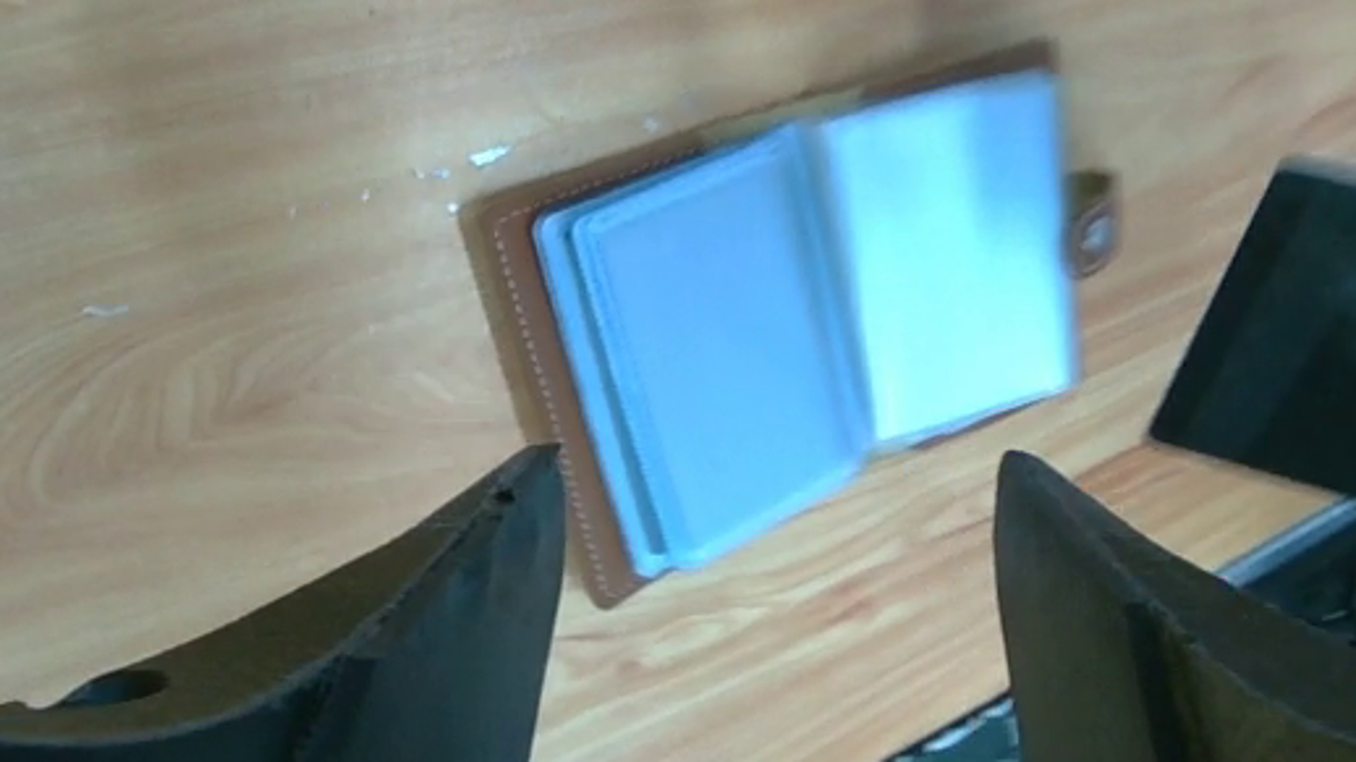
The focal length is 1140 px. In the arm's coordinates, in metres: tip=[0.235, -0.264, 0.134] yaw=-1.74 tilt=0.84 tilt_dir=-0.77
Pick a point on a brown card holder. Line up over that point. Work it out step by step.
Brown card holder: pixel (501, 213)
Spot straight below the gripper: (482, 303)
Gap right in the picture ≈ 0.005 m
Gap up in the picture ≈ 0.020 m
Picture right, in the arm's axes = (cos(yaw), sin(yaw)) = (cos(-1.74), sin(-1.74)) = (-0.168, -0.986)
Picture up, in the arm's axes = (-sin(yaw), cos(yaw)) = (0.986, -0.168)
Move = gap right × picture right + gap up × picture up = 0.005 × (-0.168, -0.986) + 0.020 × (0.986, -0.168) = (0.019, -0.008) m
Target = tip + move = (0.235, -0.264) + (0.019, -0.008) = (0.254, -0.272) m
Length of the move = √(0.019² + (-0.008)²) = 0.021 m
Lined up before the move (within 0.02 m)? 0.021 ≥ 0.02, so no
